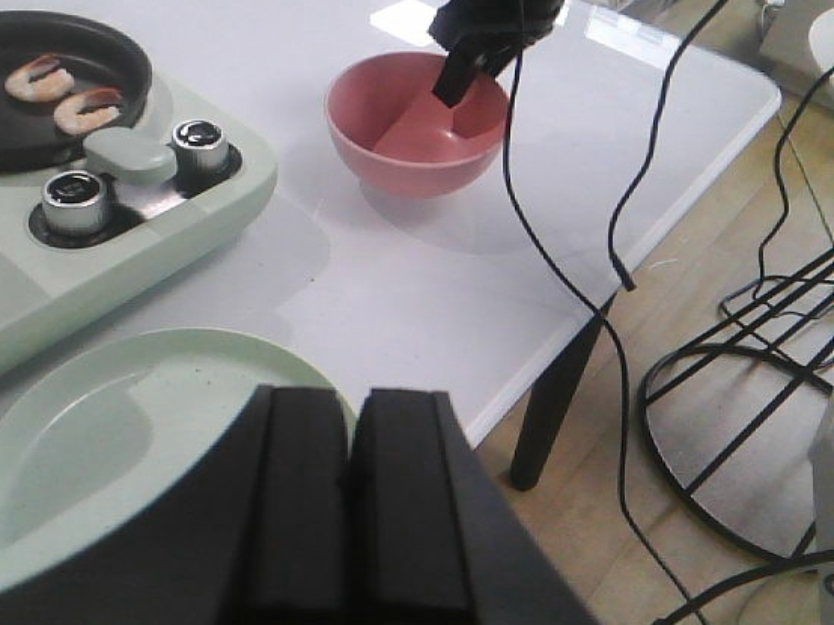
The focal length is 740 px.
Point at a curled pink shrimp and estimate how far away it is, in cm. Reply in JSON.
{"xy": [89, 110], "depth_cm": 47.7}
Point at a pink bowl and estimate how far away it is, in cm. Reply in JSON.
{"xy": [407, 145], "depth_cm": 56.7}
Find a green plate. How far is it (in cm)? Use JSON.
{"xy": [92, 443], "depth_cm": 37.4}
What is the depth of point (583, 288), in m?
0.503
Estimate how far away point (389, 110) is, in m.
0.566
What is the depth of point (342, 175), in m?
0.562
